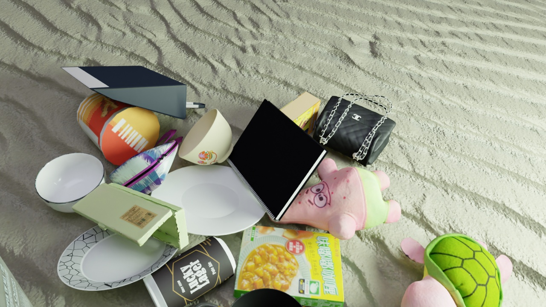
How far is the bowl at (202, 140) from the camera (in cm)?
78.1
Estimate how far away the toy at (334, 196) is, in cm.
70.5
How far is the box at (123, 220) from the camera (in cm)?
62.6
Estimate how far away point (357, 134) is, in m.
0.763
